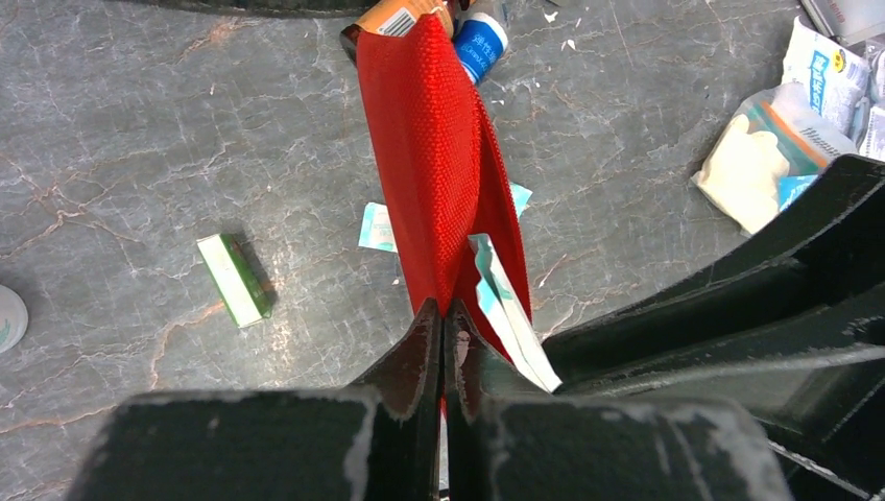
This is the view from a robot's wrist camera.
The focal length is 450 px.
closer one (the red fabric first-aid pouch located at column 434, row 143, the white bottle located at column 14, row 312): The red fabric first-aid pouch
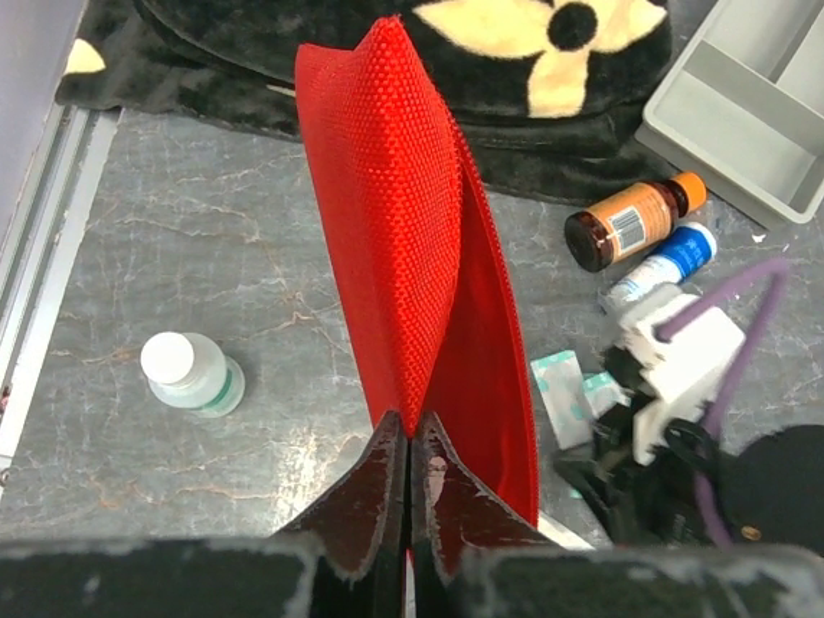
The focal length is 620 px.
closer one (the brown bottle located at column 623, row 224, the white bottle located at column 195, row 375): The white bottle
